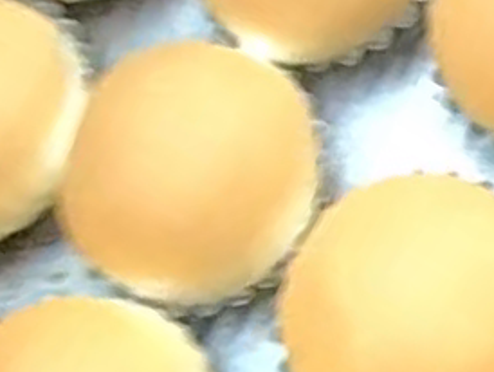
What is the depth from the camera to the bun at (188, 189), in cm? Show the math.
Edges: (188, 40), (188, 306)
Actual size parallel to the image plane ≈ 9.0 cm
Size in the image = 306 - 40 = 266 px
Focal length ≈ 1120 px
Distance = focal length * actual size / size in the image = 1120 * 9.0 / 266 = 37.9 cm
